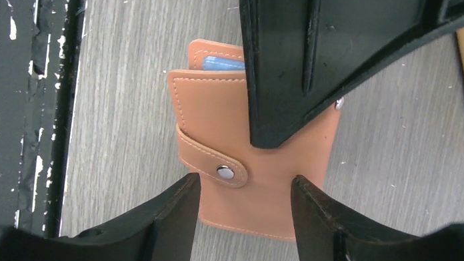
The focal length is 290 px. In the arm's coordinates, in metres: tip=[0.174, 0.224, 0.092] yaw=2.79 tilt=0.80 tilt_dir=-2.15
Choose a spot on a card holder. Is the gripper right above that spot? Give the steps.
Card holder: at (247, 173)
Where the gripper would land: (242, 179)
Gap right in the picture ≈ 0.003 m
Gap up in the picture ≈ 0.003 m
Picture right, in the arm's axes = (cos(yaw), sin(yaw)) = (cos(2.79), sin(2.79)) = (-0.939, 0.344)
Picture up, in the arm's axes = (-sin(yaw), cos(yaw)) = (-0.344, -0.939)
Move = gap right × picture right + gap up × picture up = 0.003 × (-0.939, 0.344) + 0.003 × (-0.344, -0.939) = (-0.004, -0.002) m
New position = tip + move = (0.174, 0.224) + (-0.004, -0.002) = (0.170, 0.222) m
Length of the move = √((-0.004)² + (-0.002)²) = 0.004 m
Lined up (within 0.02 m)? 0.004 < 0.02, so yes
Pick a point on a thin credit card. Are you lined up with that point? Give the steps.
Thin credit card: at (216, 63)
Where the gripper would land: (242, 179)
Gap right in the picture ≈ -0.014 m
Gap up in the picture ≈ 0.057 m
Picture right, in the arm's axes = (cos(yaw), sin(yaw)) = (cos(2.79), sin(2.79)) = (-0.939, 0.344)
Picture up, in the arm's axes = (-sin(yaw), cos(yaw)) = (-0.344, -0.939)
Move = gap right × picture right + gap up × picture up = -0.014 × (-0.939, 0.344) + 0.057 × (-0.344, -0.939) = (-0.006, -0.058) m
New position = tip + move = (0.174, 0.224) + (-0.006, -0.058) = (0.168, 0.166) m
Length of the move = √((-0.006)² + (-0.058)²) = 0.058 m
Lined up (within 0.02 m)? 0.058 ≥ 0.02, so no
